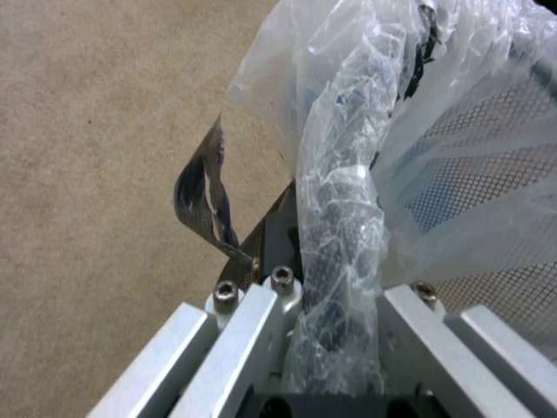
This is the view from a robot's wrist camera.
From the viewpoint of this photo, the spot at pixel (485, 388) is 6 centimetres away.
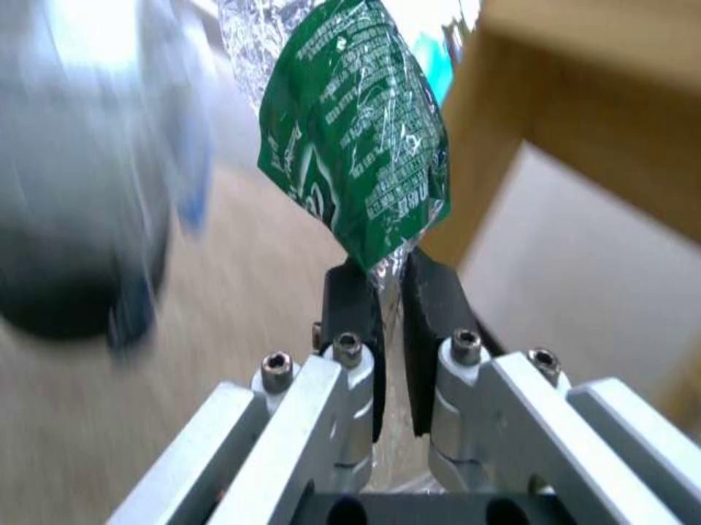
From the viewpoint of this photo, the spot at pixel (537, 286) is 131 centimetres away.
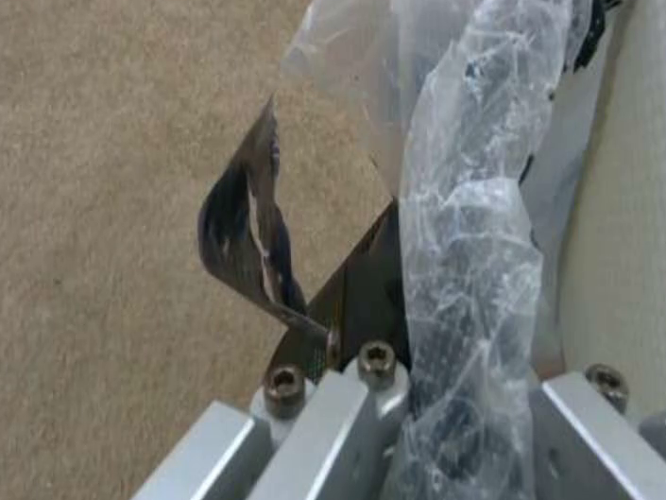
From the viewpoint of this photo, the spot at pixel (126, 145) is 46 centimetres away.
